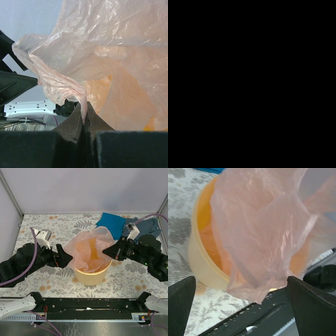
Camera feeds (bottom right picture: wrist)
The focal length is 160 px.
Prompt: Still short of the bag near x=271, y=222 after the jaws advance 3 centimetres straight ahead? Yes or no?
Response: Yes

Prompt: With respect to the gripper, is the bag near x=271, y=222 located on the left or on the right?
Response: Right

